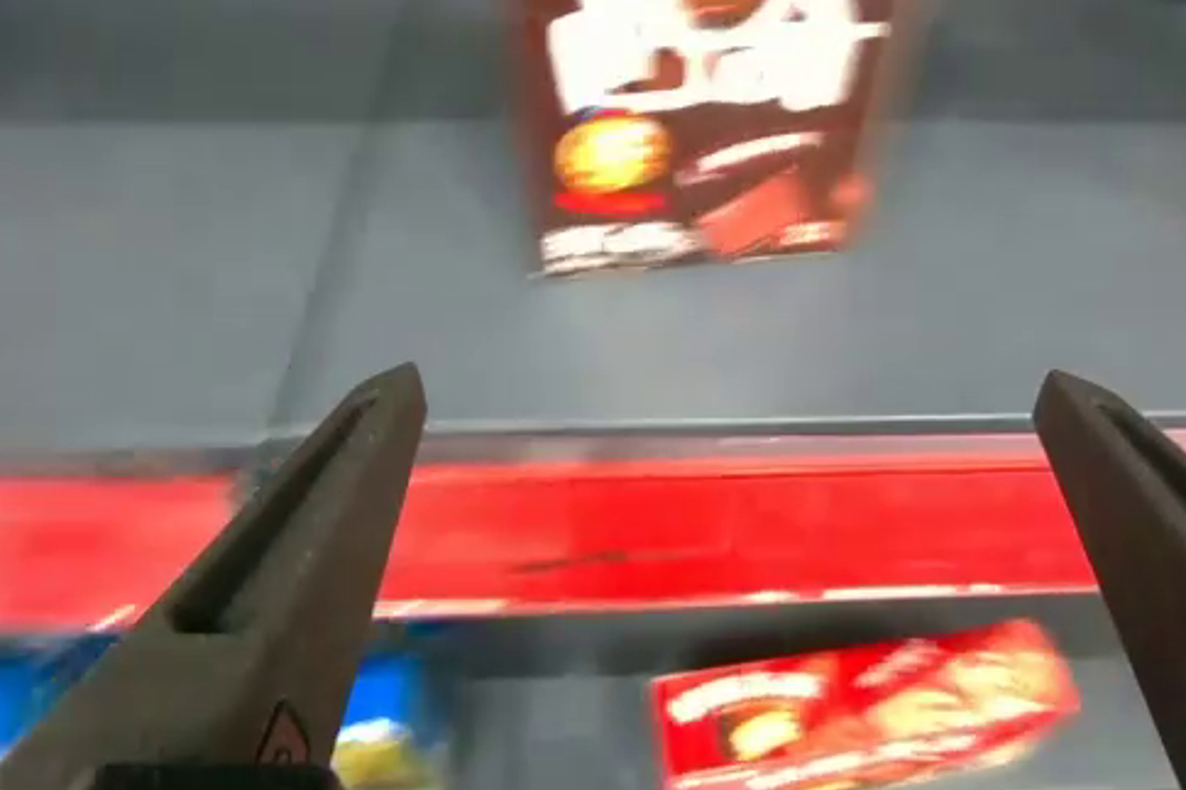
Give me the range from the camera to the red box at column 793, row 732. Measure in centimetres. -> Relative to the camera, the red box at column 793, row 732 sits at a depth of 45.9 centimetres.
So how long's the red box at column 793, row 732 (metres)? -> A ruler laid along the red box at column 793, row 732 would read about 0.248 metres.
